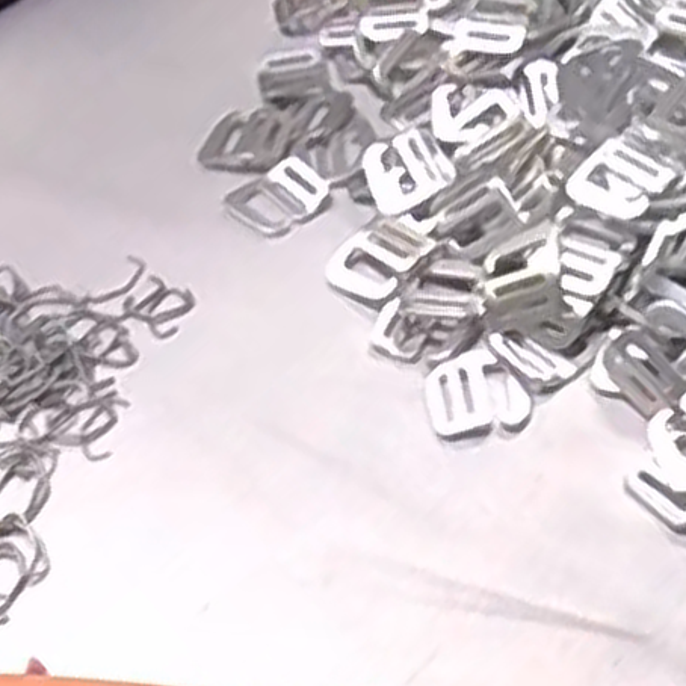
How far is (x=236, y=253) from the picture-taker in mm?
594

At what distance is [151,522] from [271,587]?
59 mm

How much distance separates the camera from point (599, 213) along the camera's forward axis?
554 millimetres

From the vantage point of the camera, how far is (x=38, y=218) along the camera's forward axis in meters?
0.614

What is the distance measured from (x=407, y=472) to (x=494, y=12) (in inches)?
11.35

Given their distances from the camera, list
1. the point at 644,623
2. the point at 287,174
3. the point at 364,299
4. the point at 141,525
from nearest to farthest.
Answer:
the point at 644,623 → the point at 141,525 → the point at 364,299 → the point at 287,174

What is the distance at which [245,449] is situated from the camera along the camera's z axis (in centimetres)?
51.3

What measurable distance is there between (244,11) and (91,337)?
25.4 cm

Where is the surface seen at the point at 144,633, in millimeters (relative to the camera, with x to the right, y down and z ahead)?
(-78, 114, 465)

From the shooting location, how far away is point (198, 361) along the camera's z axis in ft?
1.804

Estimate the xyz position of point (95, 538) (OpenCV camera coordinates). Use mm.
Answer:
(-102, 81, 492)

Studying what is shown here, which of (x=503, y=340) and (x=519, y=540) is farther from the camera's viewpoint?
(x=503, y=340)

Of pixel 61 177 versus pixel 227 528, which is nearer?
pixel 227 528

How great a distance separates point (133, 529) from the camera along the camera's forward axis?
0.493 meters

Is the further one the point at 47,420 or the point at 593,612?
the point at 47,420

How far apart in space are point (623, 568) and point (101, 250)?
11.74 inches

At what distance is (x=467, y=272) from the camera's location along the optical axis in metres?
0.559

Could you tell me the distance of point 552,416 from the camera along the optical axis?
515mm

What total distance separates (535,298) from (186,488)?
0.176 meters

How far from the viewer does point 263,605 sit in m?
0.471

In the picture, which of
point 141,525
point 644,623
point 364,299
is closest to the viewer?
point 644,623

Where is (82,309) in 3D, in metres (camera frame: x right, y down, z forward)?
(-0.124, -0.016, 0.573)

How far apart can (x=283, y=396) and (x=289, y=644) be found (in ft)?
0.384
